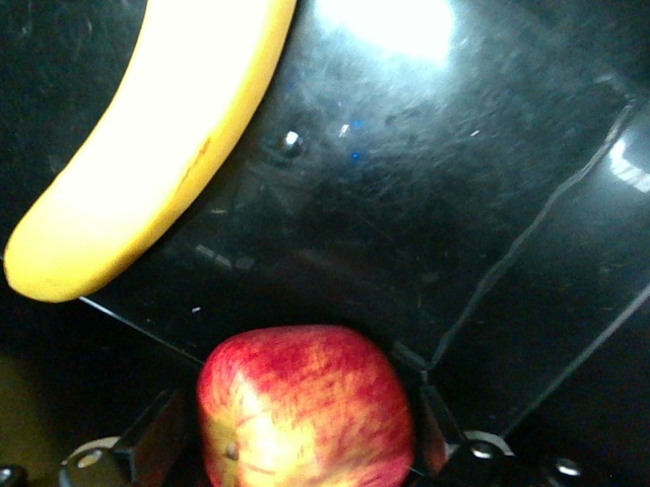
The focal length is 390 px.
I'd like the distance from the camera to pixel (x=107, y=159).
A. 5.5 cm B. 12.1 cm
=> B
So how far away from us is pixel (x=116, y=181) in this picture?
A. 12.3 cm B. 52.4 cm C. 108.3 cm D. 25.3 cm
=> A
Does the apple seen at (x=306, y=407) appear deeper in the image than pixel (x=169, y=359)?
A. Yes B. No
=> B
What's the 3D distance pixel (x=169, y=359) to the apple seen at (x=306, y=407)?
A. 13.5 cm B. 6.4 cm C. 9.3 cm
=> C
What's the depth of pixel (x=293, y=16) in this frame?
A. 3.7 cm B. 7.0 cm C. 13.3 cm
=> C
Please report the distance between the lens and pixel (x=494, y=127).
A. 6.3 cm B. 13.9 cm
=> B
